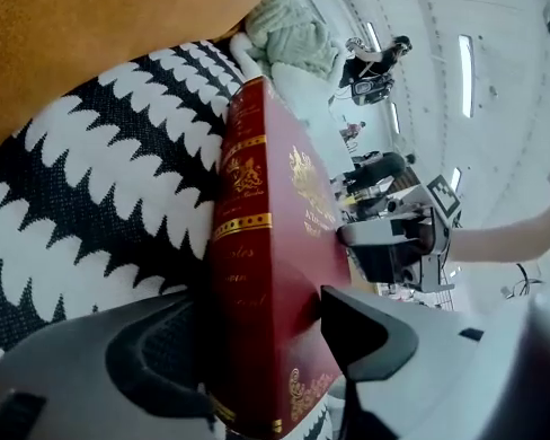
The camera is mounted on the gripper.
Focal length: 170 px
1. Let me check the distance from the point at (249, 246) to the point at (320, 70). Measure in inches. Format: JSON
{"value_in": 19.0}
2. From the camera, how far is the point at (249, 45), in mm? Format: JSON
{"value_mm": 228}
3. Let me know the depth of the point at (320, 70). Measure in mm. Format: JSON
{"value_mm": 335}
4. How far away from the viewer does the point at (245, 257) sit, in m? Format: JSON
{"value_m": 0.091}
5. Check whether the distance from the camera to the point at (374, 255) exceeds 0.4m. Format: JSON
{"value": false}
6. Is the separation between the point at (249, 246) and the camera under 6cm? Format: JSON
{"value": false}
